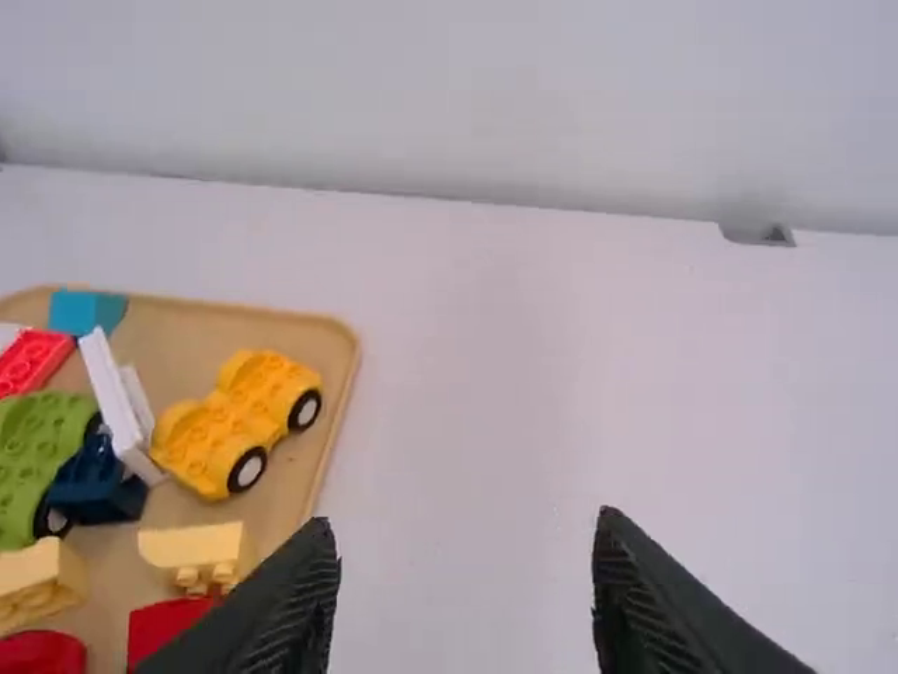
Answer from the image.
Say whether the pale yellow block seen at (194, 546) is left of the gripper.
Yes
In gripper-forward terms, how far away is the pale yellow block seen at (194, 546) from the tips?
The pale yellow block seen at (194, 546): 11.6 cm.
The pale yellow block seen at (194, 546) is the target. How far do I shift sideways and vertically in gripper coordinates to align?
Shift 12.5 cm left and 12.5 cm down.
